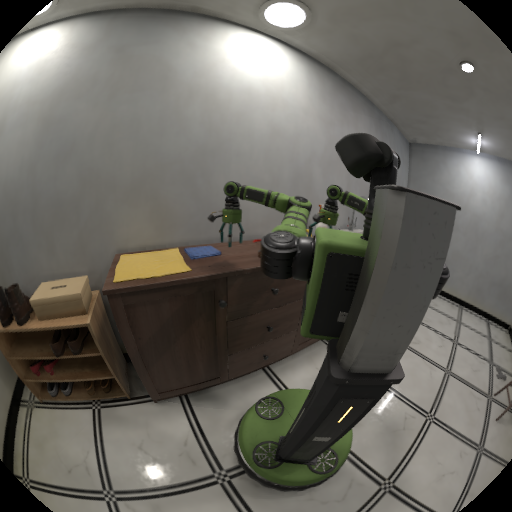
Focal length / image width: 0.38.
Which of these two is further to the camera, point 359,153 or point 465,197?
point 465,197

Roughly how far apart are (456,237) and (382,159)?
3.313 m

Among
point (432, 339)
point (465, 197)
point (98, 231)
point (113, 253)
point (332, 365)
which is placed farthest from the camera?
point (465, 197)

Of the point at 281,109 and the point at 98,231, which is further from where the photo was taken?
the point at 281,109

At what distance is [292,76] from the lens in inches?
40.16

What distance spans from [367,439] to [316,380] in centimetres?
94.6

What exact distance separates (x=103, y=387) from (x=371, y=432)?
160.4 cm

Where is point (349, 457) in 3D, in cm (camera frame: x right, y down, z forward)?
(49.1, 105.9, 55.4)

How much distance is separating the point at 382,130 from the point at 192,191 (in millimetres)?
2423

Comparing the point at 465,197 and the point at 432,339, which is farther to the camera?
the point at 465,197

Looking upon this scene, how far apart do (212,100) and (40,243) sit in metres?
1.261

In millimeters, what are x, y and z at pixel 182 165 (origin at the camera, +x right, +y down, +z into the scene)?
(-394, -486, 931)

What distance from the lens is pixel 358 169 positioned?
1.091ft

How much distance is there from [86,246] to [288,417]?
1.318 m

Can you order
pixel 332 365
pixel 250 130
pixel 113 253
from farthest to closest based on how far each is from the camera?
pixel 250 130 → pixel 113 253 → pixel 332 365

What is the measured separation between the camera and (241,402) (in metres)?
0.954

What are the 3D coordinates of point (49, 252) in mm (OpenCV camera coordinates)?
(-1125, -19, 648)

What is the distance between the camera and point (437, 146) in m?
1.871

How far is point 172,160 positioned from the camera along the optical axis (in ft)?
2.930

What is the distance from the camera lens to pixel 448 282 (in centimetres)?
209.3

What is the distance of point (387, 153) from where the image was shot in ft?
0.951

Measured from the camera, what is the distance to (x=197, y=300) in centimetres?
77.9

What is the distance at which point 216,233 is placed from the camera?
1.167m
